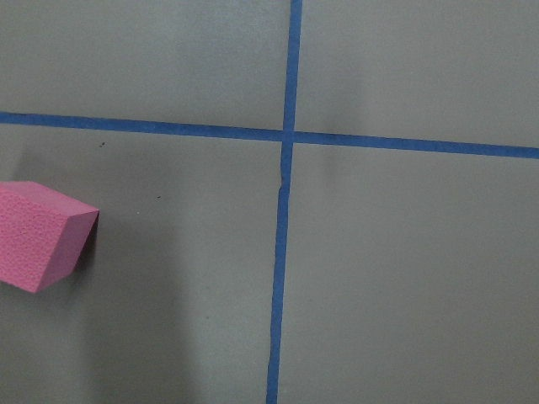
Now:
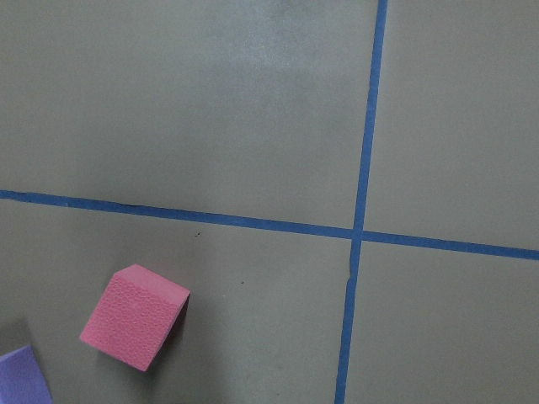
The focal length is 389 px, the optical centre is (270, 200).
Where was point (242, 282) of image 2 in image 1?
[158, 196]
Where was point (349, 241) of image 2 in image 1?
[279, 143]
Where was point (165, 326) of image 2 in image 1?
[53, 239]
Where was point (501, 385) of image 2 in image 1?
[454, 293]
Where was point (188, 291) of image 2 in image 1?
[93, 208]
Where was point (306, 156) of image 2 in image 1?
[224, 46]
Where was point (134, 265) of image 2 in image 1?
[25, 181]
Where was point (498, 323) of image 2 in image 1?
[450, 227]
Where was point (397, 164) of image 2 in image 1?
[330, 52]
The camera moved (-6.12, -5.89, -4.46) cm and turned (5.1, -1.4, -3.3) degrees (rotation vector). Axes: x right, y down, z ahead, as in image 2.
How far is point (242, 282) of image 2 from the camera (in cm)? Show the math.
Match in image 1: (158, 196)
Lens distortion: small
With the camera's turn undone = (158, 196) rotated by (-5.1, 1.4, 3.3) degrees = (167, 224)
Disparity in x = 167 - 242 = -75 px
Pixels from centre = 167 - 270 = -103 px
Depth = (focal length · move right - pixels from centre · move ahead) / disparity = (389 · (-6.12) - (-103) · (-4.46)) / (-75) = (-2380.68 - 459.38) / (-75) = -2840.06 / (-75) = 37.9 cm
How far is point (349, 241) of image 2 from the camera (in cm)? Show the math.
Match in image 1: (279, 143)
Lens distortion: small
With the camera's turn undone = (279, 143) rotated by (-5.1, 1.4, 3.3) degrees = (291, 179)
Disparity in y = 179 - 241 = -62 px
Pixels from centre = 179 - 200 = -21 px
Depth = (focal length · move down - pixels from centre · move ahead) / disparity = (389 · (-5.89) - (-21) · (-4.46)) / (-62) = (-2291.21 - 93.66) / (-62) = -2384.87 / (-62) = 38.5 cm
